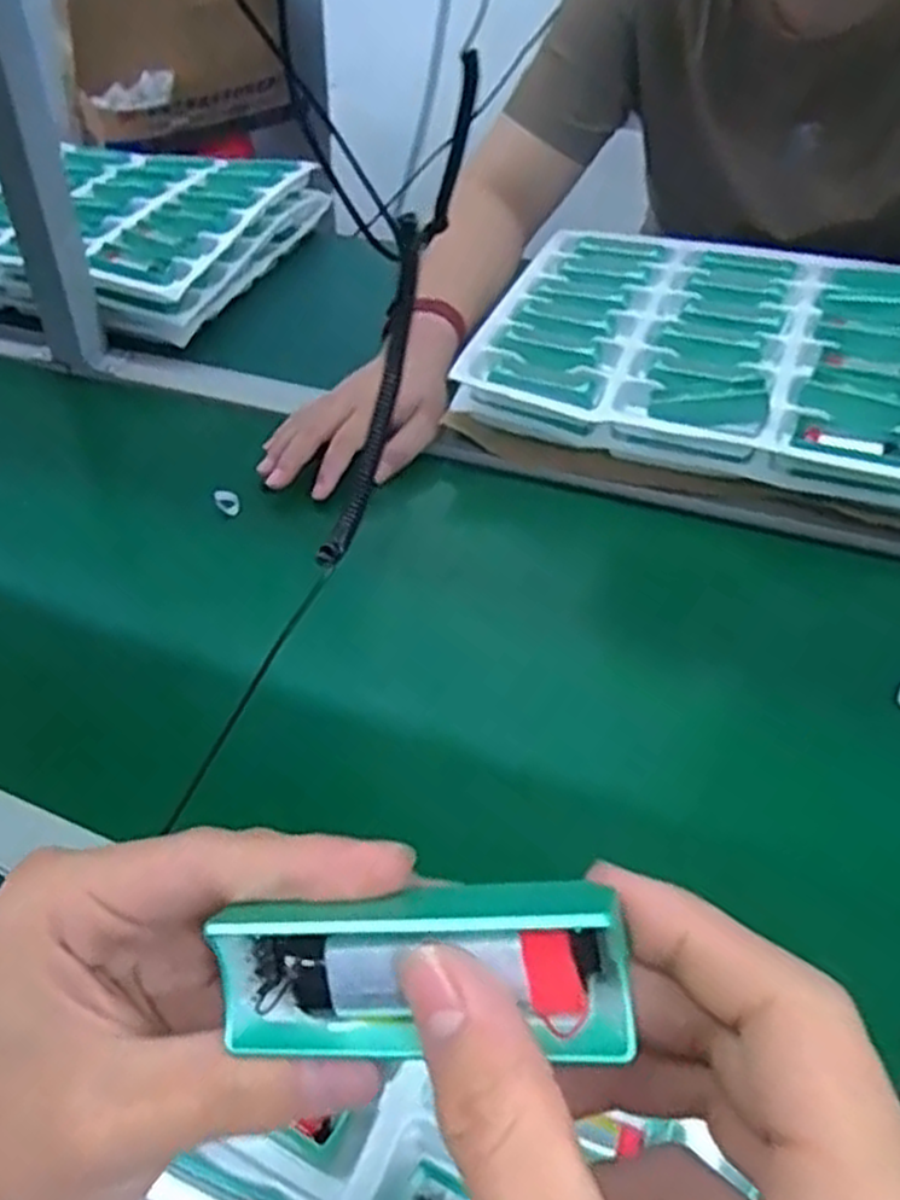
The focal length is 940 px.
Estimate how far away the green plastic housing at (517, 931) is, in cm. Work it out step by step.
Opposite edges: (218, 971), (630, 971)
Actual span ≈ 8.0 cm
Span in the image = 630 - 218 = 412 px
Depth = focal length * actual span / span in the image = 940 * 8.0 / 412 = 18.3 cm
